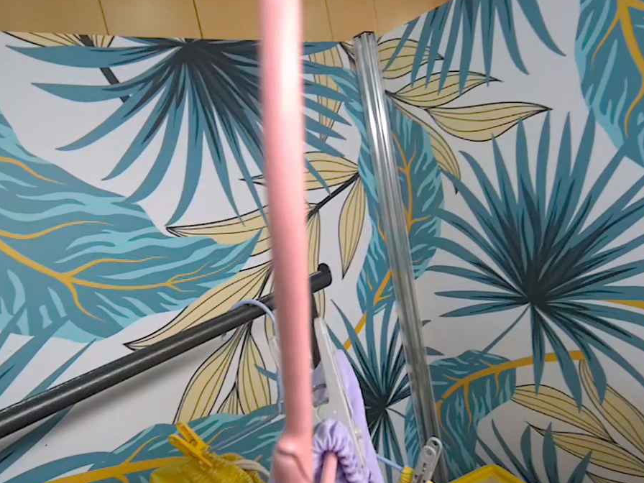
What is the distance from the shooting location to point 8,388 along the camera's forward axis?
519 millimetres

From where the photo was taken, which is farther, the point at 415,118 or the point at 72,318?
the point at 415,118

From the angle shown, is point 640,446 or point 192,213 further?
point 640,446

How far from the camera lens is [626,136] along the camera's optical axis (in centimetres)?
69.3

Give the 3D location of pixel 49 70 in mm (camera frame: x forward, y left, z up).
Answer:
(588, 325, 186)

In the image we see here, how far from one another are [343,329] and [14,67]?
0.62 meters

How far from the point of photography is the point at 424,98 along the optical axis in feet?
2.97

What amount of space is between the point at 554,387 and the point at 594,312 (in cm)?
15.3

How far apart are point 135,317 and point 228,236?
185 mm

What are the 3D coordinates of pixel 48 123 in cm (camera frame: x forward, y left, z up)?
(58.1, 32.6, 12.7)

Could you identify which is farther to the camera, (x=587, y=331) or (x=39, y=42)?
(x=587, y=331)

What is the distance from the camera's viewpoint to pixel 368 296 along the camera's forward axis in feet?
3.13

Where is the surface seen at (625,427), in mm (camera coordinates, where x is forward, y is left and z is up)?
(763, -487, -283)

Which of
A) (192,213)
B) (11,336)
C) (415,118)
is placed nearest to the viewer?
(11,336)

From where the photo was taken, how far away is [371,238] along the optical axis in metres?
0.97

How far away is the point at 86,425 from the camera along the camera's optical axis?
0.57 metres

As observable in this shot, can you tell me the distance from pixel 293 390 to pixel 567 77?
78.9 centimetres

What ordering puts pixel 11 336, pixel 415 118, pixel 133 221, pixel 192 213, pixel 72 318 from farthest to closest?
pixel 415 118 > pixel 192 213 > pixel 133 221 > pixel 72 318 > pixel 11 336

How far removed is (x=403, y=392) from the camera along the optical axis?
101.2 centimetres

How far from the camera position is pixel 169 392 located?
0.65m

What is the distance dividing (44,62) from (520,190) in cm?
69.8

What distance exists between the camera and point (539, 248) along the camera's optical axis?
0.81 m

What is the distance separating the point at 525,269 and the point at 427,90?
0.34m
